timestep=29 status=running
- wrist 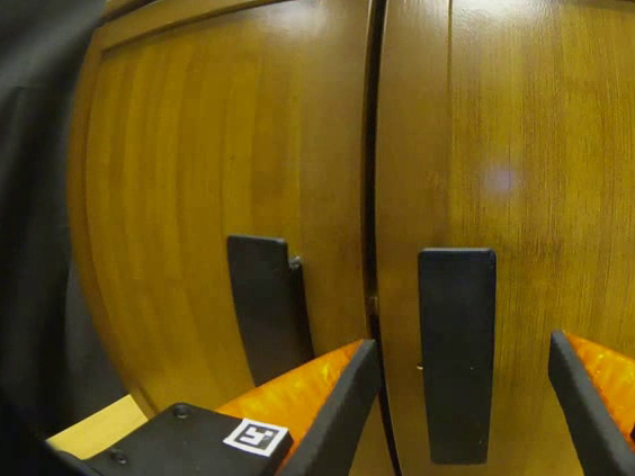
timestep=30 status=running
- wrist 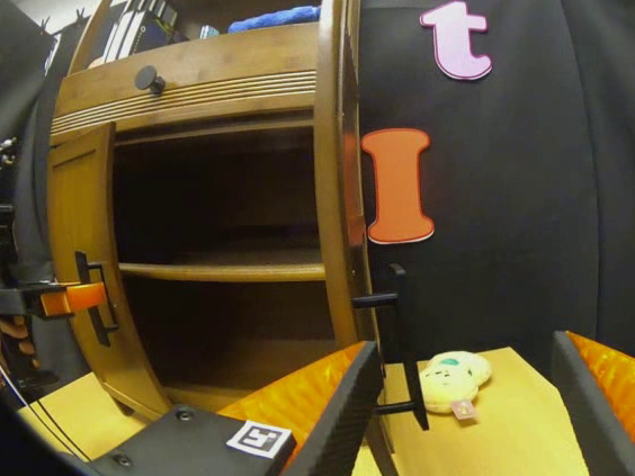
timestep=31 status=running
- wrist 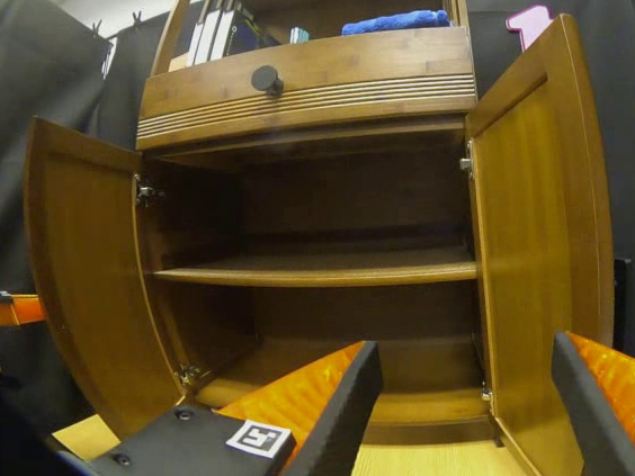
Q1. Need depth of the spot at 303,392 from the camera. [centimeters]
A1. 11.5 centimeters

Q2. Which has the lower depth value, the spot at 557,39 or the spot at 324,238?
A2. The spot at 557,39

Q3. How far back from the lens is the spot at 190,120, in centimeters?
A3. 44.4 centimeters

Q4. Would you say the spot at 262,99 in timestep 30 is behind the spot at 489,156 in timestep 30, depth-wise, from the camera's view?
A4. No

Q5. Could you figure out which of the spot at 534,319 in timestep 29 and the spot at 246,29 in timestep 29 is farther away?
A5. The spot at 246,29 in timestep 29

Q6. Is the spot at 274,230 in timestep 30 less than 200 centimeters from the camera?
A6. Yes

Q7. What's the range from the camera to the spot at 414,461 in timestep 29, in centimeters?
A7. 19.4 centimeters

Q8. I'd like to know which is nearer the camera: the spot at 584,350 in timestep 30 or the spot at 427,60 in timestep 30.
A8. The spot at 584,350 in timestep 30

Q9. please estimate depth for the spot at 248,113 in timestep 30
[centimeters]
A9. 39.9 centimeters

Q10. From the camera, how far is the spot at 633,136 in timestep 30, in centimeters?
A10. 57.0 centimeters

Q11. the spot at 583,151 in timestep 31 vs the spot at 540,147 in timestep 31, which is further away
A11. The spot at 540,147 in timestep 31

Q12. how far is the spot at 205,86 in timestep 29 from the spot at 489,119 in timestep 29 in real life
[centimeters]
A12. 15.9 centimeters

